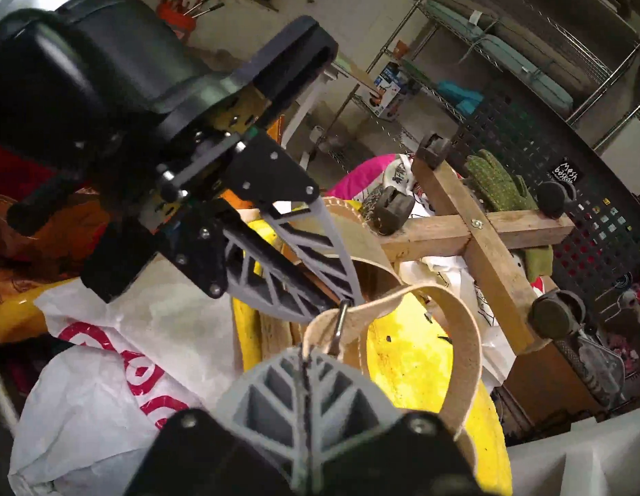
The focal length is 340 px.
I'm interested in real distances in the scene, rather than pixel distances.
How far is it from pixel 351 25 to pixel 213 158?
10.506ft

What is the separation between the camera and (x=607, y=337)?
1725mm

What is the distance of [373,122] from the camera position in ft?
8.402

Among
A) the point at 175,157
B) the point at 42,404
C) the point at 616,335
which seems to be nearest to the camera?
the point at 175,157

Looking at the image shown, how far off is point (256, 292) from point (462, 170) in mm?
512

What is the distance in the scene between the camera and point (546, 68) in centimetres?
170.0

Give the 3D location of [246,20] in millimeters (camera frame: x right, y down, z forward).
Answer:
(-642, -2052, 2821)

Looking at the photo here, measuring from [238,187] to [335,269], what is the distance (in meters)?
0.052

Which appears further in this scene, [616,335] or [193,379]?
[616,335]

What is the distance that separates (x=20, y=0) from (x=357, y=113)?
2718 mm

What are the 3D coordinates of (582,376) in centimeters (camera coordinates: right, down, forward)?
(124.5, 59.1, 139.4)

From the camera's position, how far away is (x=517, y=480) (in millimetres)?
924

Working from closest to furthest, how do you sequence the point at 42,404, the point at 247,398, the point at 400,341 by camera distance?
the point at 247,398 < the point at 42,404 < the point at 400,341

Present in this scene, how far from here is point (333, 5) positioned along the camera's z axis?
277.4 cm

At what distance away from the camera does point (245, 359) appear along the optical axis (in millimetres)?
217

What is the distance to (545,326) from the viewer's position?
0.309m

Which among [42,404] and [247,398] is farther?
[42,404]

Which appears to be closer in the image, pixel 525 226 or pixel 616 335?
pixel 525 226

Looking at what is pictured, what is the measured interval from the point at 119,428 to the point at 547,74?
234.5 centimetres

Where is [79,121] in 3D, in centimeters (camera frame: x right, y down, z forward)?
(-5.4, -2.9, 6.8)

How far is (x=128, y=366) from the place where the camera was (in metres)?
0.187

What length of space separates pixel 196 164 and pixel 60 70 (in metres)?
0.054

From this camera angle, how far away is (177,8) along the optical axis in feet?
7.409
